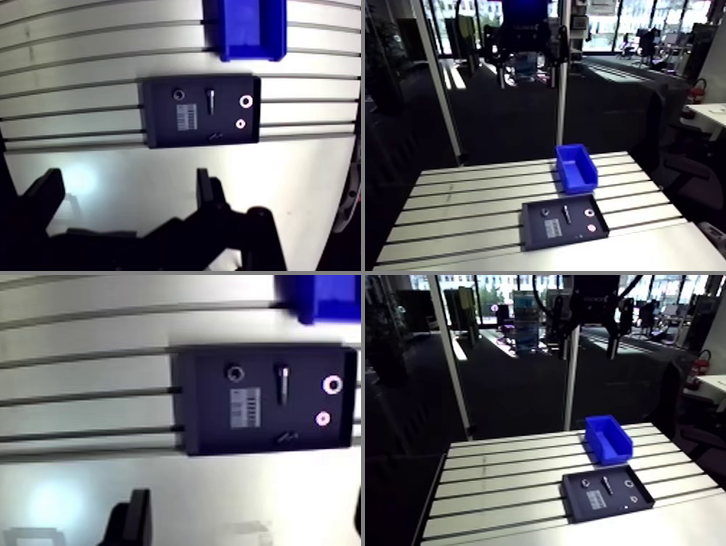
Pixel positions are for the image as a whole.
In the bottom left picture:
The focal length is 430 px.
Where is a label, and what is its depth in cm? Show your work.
Pixel: (243, 410)
Edges: (245, 388), (245, 427)
Apparent span = 427 − 388 = 39 px
Real span ≈ 4.9 cm
Distance from the camera = focal length × real span / apparent span = 430 × 4.9 / 39 = 54.0 cm
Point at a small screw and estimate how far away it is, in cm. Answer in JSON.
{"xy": [289, 438], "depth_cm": 53.0}
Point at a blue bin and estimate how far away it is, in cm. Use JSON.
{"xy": [347, 307], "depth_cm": 45.6}
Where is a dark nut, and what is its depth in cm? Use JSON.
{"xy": [236, 373], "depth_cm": 49.6}
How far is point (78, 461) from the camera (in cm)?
54.0
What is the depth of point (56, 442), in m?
0.545
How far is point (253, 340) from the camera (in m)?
0.490
